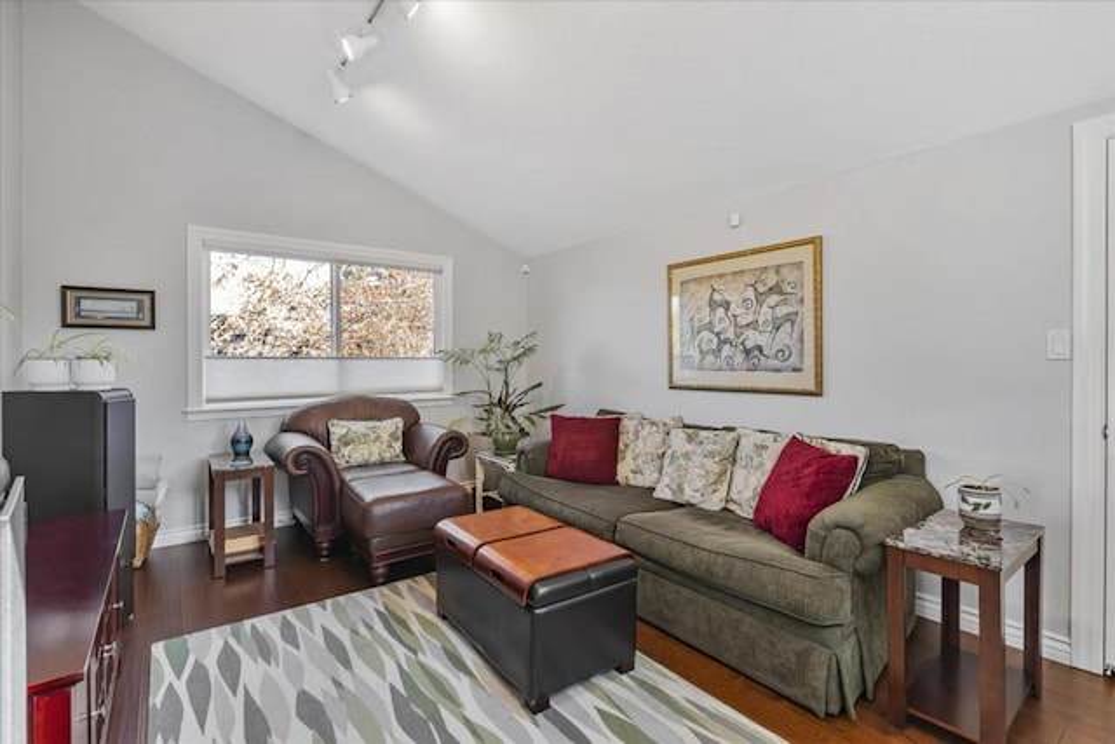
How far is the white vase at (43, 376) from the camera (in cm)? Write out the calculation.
Edges: (23, 375), (69, 373)
Actual span ≈ 19.5 cm
Span in the image = √((69 - 23)² + (375 - 373)²) = 46 px
Focal length ≈ 540 px
Depth = focal length × actual span / span in the image = 540 × 19.5 / 46 = 228.9 cm
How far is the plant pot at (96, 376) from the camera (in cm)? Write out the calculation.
Edges: (70, 374), (116, 374)
Actual span ≈ 20.9 cm
Span in the image = 116 - 70 = 46 px
Depth = focal length × actual span / span in the image = 540 × 20.9 / 46 = 245.3 cm
